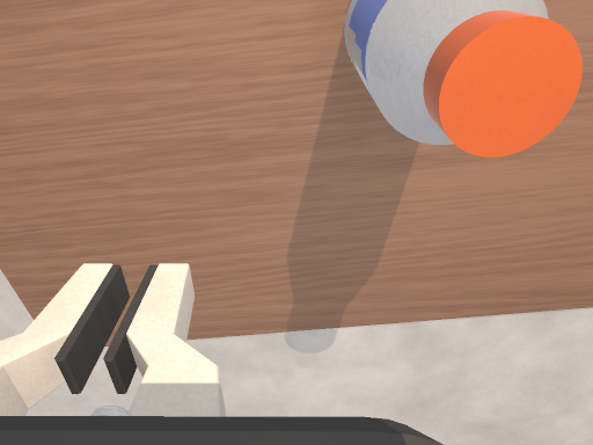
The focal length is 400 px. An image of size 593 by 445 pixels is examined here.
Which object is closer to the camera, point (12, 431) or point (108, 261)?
point (12, 431)

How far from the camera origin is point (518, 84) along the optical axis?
8.7cm

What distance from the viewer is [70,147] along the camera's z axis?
208mm

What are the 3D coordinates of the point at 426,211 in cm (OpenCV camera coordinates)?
(7.4, -0.6, 22.8)

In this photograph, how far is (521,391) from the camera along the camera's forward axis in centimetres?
31.9

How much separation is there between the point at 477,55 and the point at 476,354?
26.6 cm

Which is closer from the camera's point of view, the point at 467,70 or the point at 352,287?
the point at 467,70

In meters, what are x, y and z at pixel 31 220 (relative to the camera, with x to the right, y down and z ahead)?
(-0.152, -0.001, 0.231)

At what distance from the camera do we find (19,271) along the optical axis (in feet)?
0.826

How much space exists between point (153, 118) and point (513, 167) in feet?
0.616

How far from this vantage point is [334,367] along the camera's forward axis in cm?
30.4

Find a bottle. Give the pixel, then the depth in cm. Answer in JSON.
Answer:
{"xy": [466, 70], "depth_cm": 8.5}

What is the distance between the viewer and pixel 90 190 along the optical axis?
22.1 centimetres

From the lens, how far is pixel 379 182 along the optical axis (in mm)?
218

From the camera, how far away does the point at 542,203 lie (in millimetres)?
225

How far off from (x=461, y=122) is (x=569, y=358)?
0.958ft

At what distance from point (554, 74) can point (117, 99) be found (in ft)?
0.591
